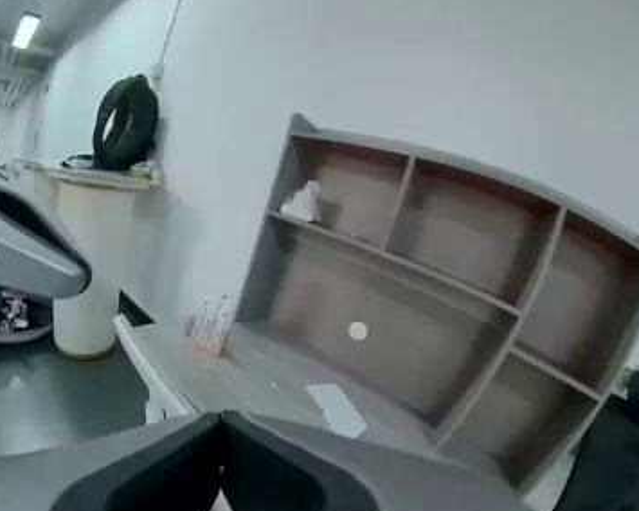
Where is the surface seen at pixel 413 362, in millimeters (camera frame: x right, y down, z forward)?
(249, 264, 692)

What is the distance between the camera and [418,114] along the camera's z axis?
68.6 cm

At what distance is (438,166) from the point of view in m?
0.588

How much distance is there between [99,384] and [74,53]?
11.215 ft

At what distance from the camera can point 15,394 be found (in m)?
0.449

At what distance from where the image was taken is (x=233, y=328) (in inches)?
28.27

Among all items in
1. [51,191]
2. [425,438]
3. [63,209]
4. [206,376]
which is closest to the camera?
[206,376]

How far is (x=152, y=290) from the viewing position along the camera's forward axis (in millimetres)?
1126

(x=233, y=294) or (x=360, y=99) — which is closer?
(x=360, y=99)

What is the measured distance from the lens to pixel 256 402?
48.3cm

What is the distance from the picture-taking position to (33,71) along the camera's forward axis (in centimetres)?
238.4

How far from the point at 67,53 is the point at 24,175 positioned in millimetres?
2686

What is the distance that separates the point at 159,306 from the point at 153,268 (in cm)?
18.8

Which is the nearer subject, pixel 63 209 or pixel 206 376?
pixel 206 376

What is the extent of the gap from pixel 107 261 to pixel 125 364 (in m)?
0.460

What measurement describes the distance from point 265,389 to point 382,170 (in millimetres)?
603

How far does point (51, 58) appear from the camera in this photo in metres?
2.287

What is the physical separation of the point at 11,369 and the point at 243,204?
1085 mm

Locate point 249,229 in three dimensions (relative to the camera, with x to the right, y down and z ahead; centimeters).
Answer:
(-23.0, -9.0, 89.4)

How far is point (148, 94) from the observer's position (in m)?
0.988

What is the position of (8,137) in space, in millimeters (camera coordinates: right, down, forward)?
(-5851, -2671, 2878)

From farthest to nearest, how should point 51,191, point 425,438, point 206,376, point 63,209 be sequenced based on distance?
point 51,191, point 63,209, point 425,438, point 206,376

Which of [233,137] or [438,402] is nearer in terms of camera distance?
[438,402]
